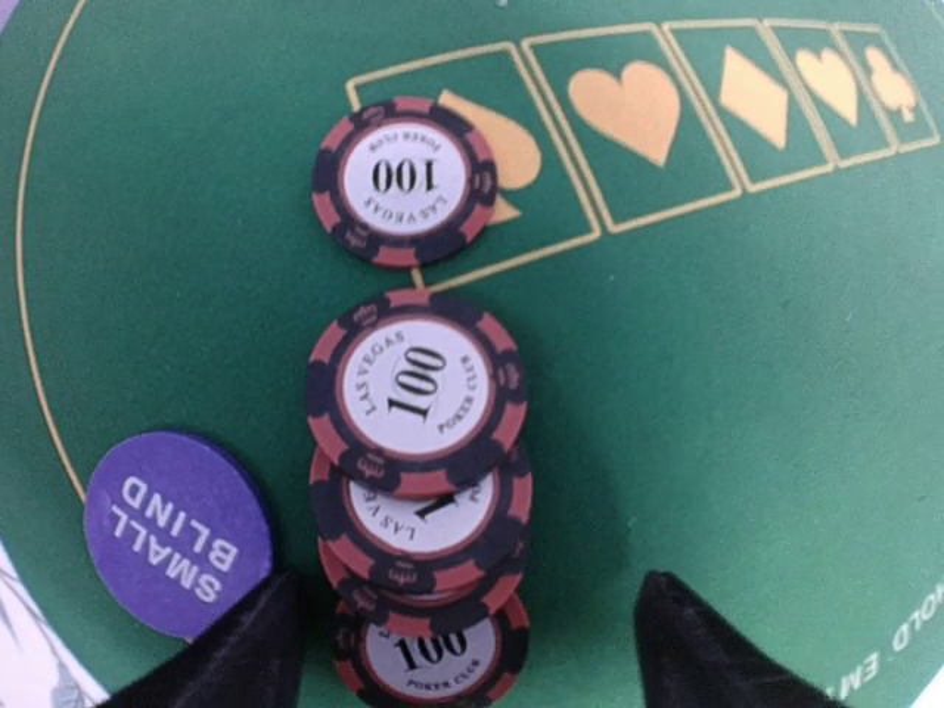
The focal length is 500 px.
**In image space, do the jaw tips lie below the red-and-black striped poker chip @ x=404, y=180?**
yes

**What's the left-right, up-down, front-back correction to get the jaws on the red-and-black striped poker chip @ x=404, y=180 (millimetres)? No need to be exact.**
14 mm to the left, 75 mm up and 44 mm forward

